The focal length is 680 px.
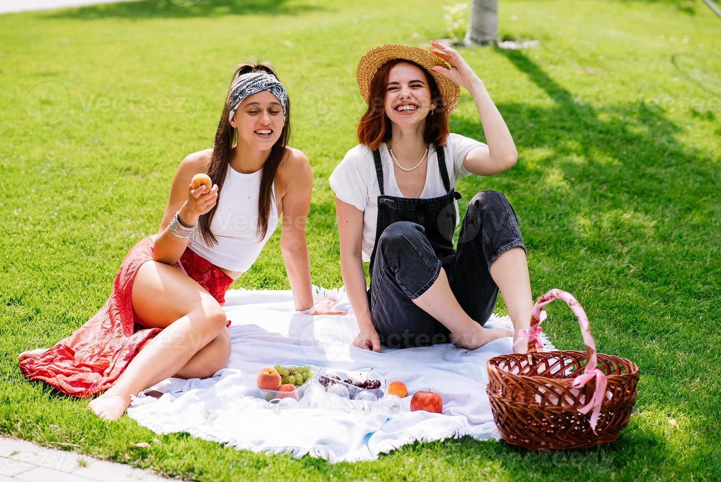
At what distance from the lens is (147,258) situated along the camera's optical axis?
3.68 m

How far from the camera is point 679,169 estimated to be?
673 cm

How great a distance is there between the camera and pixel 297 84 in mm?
9134

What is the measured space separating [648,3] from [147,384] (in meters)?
16.7

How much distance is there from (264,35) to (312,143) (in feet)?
15.1

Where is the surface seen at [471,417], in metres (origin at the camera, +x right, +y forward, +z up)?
(0.52, 3.18, -0.82)

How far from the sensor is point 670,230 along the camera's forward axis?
18.5ft

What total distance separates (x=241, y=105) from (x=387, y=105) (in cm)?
82

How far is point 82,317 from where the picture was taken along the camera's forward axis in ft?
14.2

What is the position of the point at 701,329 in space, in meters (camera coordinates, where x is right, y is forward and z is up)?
(2.15, 4.31, -0.56)

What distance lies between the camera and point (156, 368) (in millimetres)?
3309

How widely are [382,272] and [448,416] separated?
78 centimetres

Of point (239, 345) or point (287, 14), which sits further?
point (287, 14)

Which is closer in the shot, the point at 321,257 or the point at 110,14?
the point at 321,257

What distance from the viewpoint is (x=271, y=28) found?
42.7 feet

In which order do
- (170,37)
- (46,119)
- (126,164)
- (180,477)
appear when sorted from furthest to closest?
(170,37)
(46,119)
(126,164)
(180,477)

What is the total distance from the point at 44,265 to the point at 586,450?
398 cm

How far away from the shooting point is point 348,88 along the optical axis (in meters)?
9.00

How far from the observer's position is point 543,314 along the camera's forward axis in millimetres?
2956

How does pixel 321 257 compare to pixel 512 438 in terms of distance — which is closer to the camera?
pixel 512 438

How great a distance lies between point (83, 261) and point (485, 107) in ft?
10.7

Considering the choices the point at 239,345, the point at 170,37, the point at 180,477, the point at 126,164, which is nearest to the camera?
the point at 180,477

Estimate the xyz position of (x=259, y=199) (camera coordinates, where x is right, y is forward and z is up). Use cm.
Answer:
(-58, 391, 24)
